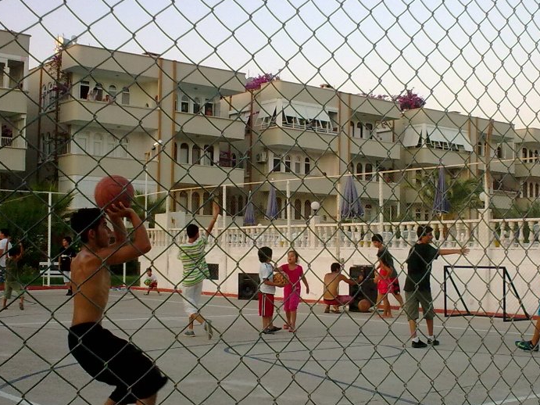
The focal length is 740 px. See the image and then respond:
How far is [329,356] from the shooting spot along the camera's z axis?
1007 cm

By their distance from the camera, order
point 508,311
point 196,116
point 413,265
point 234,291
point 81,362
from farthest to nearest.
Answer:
point 234,291 > point 508,311 > point 413,265 > point 81,362 > point 196,116

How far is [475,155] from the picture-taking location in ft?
9.66

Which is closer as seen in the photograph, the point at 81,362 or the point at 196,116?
the point at 196,116

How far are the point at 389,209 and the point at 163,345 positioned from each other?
27.9ft

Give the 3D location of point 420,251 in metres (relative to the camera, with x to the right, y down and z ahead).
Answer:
(2.06, 0.67, 9.94)

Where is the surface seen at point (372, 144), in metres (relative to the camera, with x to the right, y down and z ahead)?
(0.41, -0.23, 2.95)

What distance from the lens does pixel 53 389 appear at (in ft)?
23.0

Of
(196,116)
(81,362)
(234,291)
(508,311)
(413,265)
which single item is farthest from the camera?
(234,291)

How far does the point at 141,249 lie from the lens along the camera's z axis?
2.90 meters

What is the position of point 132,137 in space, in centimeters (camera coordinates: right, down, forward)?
(-43, -21, 237)

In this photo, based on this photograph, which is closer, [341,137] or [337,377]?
[341,137]

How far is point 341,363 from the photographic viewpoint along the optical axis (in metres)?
9.25

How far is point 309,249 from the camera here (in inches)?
836

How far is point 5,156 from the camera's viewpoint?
2.65 m

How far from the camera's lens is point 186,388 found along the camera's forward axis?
721cm

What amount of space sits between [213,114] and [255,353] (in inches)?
309

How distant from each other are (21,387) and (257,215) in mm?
5803

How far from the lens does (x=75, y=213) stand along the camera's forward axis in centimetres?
316

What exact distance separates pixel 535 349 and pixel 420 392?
2.48 meters

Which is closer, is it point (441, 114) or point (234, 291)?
point (441, 114)

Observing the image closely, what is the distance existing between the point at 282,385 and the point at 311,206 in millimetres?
3869

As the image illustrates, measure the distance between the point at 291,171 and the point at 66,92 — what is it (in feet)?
3.17
